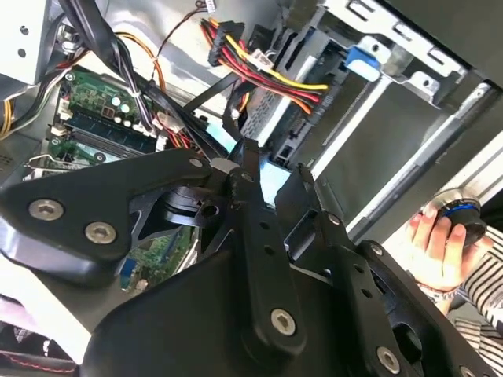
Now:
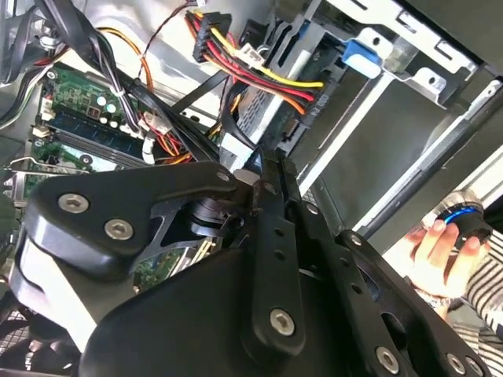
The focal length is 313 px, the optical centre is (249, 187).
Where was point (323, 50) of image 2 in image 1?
[327, 55]
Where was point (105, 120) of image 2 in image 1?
[119, 119]
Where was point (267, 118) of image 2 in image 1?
[276, 117]
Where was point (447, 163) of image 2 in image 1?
[441, 158]
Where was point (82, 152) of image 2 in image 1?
[96, 150]
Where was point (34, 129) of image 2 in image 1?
[53, 128]
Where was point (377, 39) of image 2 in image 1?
[376, 46]
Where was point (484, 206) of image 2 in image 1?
[481, 203]
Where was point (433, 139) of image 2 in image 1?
[428, 136]
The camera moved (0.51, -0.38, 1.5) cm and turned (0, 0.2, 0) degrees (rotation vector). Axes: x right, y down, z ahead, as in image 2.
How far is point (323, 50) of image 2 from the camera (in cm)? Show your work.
Match in image 1: (327, 55)
Lens distortion: small
With the camera's turn undone = (327, 55) rotated by (0, -0.2, 0) degrees = (326, 55)
Parallax in y = 55 − 50 = 5 px, too small to triangulate
Estimated depth ≈ 14.8 cm
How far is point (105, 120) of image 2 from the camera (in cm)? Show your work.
Match in image 1: (119, 119)
Lens distortion: small
With the camera's turn undone = (119, 119) rotated by (0, -0.2, 0) degrees = (118, 119)
Parallax in x = 118 − 105 = 13 px
Pixels from centre = 118 − 249 = -131 px
Depth = (focal length × move right − pixels from centre × move ahead) / parallax = (313 × 0.51 − (-131) × 1.5) / 13 = (159.63 − (-196.5)) / 13 = 356.13 / 13 = 27.4 cm
